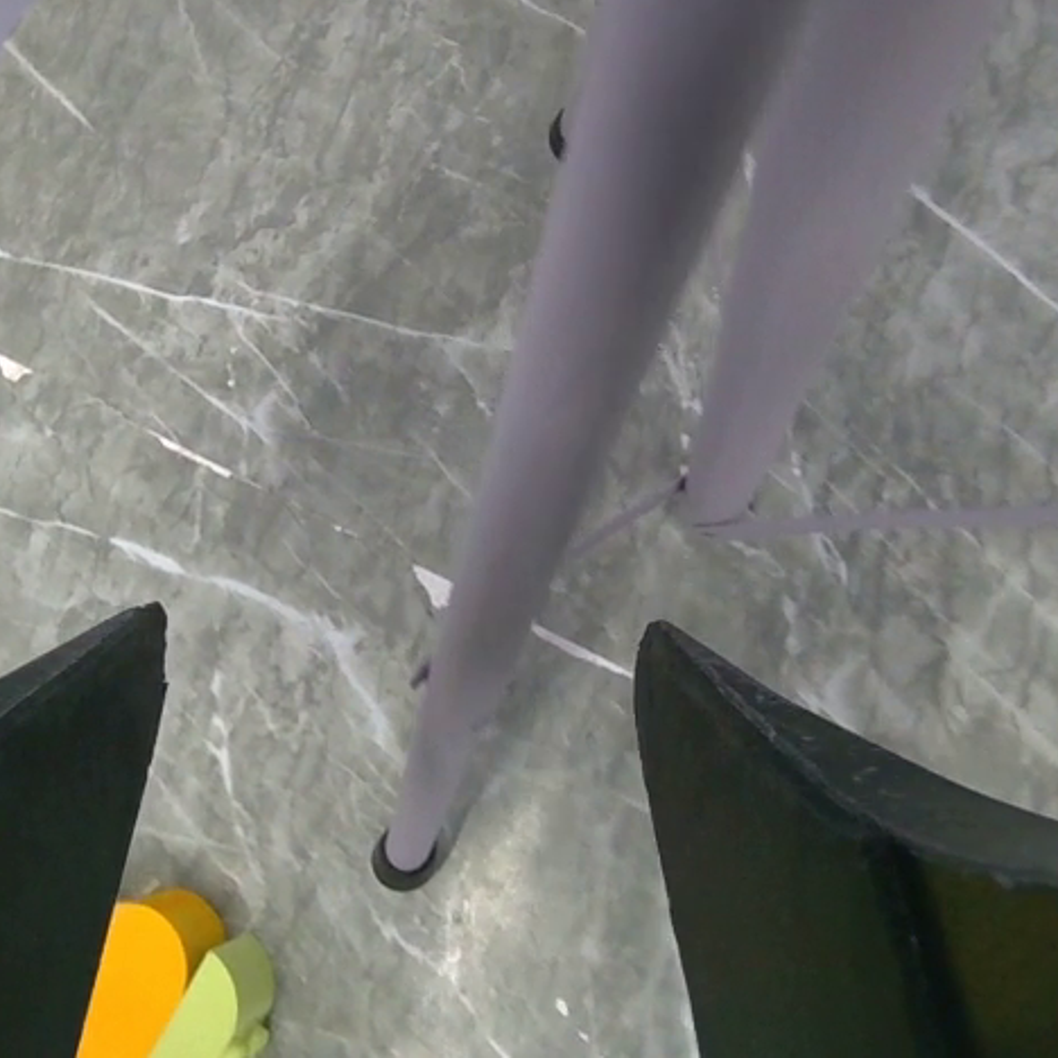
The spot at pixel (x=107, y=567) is 0.0 cm above the floor.
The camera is 32.5 cm above the floor.
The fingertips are 18.0 cm off the floor.
